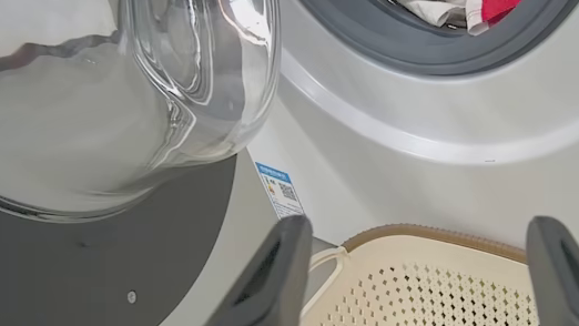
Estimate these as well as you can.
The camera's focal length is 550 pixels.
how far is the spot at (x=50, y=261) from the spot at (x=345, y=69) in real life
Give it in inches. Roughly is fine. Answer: 13 inches
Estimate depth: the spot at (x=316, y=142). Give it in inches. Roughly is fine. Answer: 25 inches
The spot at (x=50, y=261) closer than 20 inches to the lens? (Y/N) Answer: Y
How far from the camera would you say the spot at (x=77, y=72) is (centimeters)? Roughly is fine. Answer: 30 centimeters
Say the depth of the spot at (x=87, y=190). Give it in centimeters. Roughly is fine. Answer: 33 centimeters
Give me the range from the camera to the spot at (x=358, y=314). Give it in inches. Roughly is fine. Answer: 24 inches
